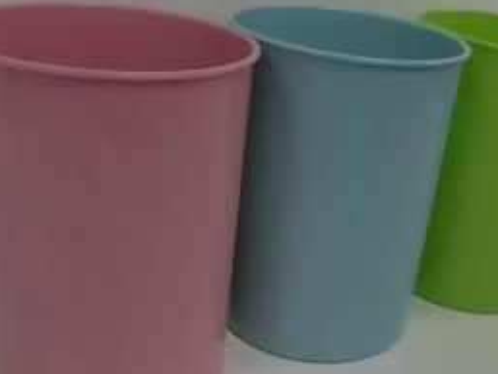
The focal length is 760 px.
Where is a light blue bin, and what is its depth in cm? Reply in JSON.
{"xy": [343, 155], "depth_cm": 47.7}
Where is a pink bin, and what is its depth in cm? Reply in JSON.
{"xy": [103, 185], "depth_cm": 37.8}
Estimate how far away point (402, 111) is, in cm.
47.4
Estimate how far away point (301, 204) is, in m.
0.495
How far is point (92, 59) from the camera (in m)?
0.489
